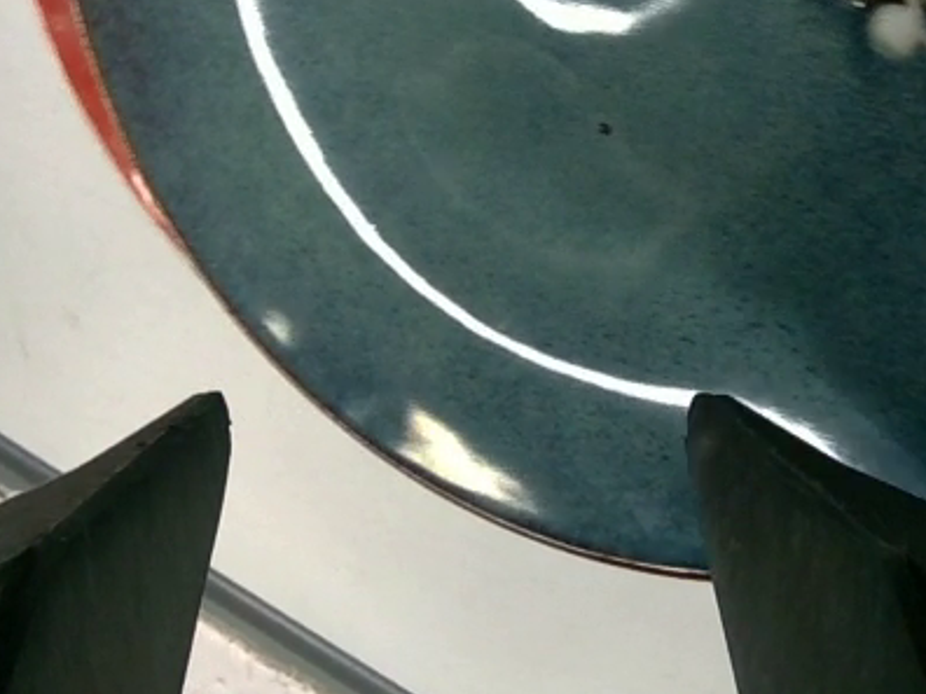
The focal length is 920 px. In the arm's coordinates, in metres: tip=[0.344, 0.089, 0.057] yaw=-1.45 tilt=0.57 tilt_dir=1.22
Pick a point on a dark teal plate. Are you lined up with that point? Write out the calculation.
Dark teal plate: pixel (529, 85)
Spot straight below the gripper: (560, 287)
Error right in the image ~ -0.009 m
Error up in the image ~ 0.038 m
Image right, in the arm's axes = (cos(yaw), sin(yaw)) = (cos(-1.45), sin(-1.45)) = (0.121, -0.993)
Image up, in the arm's axes = (-sin(yaw), cos(yaw)) = (0.993, 0.121)
Move = error right * image right + error up * image up = -0.009 * (0.121, -0.993) + 0.038 * (0.993, 0.121) = (0.037, 0.014) m
Goal = tip + move = (0.344, 0.089) + (0.037, 0.014) = (0.381, 0.103) m
Length of the move = sqrt(0.037**2 + 0.014**2) = 0.040 m
Lined up (within 0.02 m)? 0.040 >= 0.02, so no
